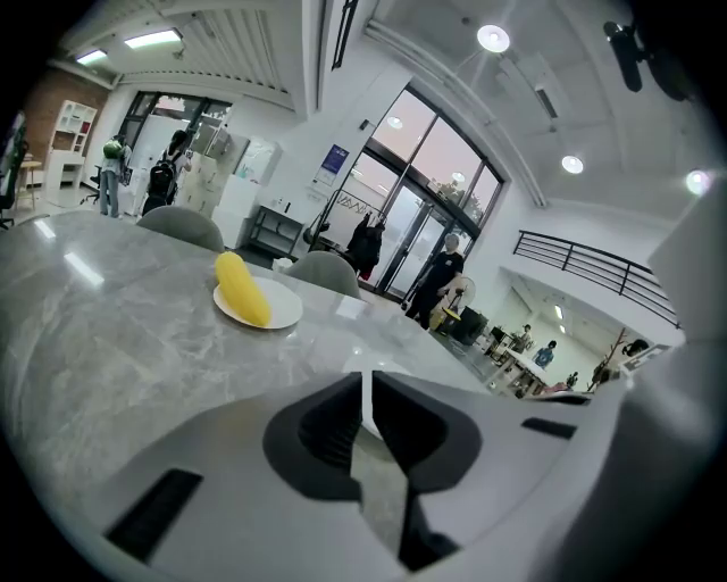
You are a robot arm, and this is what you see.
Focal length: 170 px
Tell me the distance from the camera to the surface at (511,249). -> Roughly 4.12 m
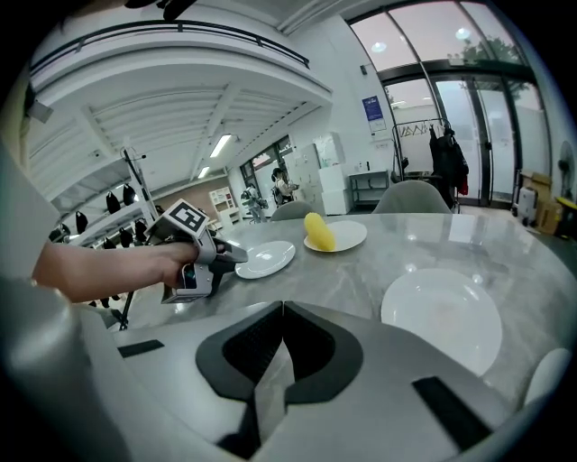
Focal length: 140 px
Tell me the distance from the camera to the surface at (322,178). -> Roughly 2.63 m
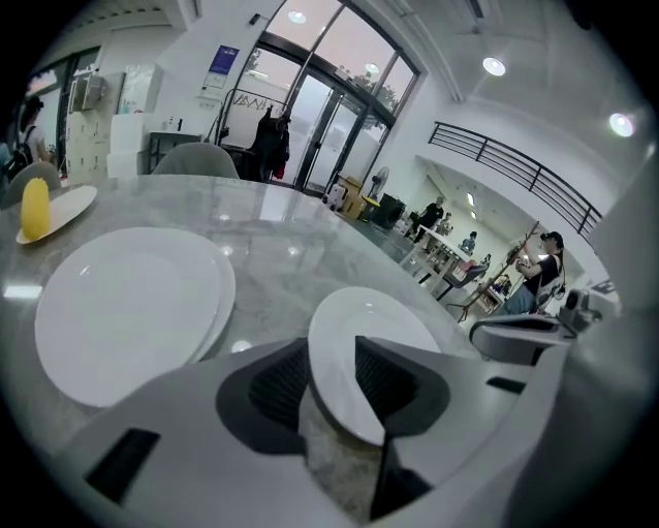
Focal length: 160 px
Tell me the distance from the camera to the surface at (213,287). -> Roughly 0.10 m
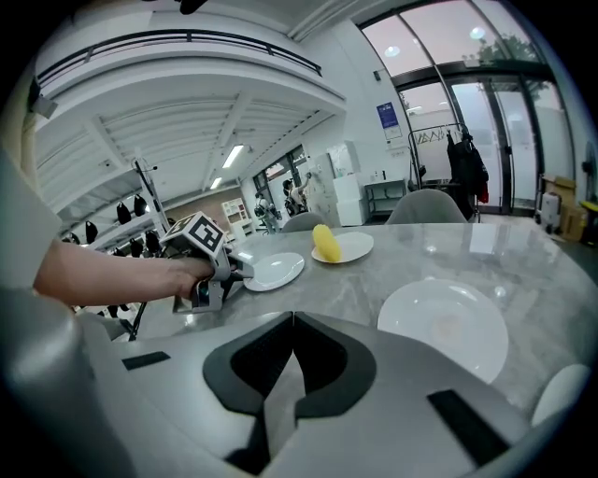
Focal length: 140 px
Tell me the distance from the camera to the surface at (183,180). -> Roughly 3.34 m
